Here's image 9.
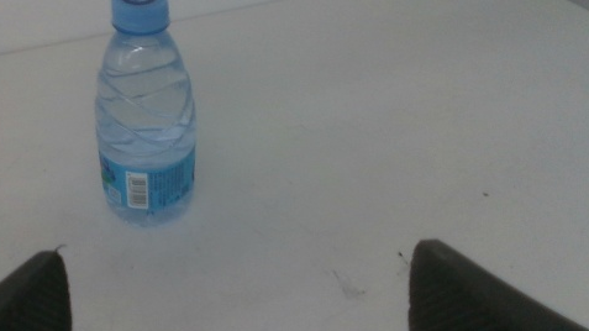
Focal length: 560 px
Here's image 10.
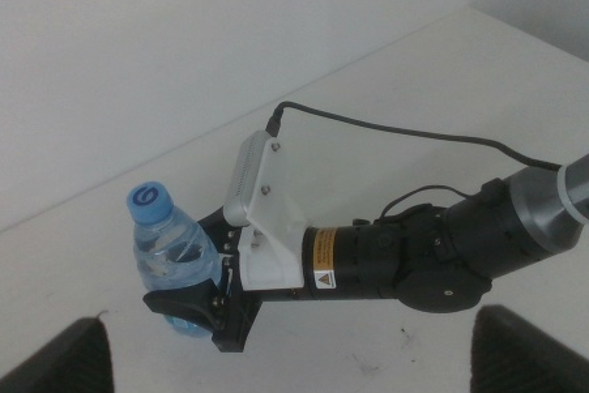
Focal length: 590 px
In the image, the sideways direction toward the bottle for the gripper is left.
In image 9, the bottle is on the left.
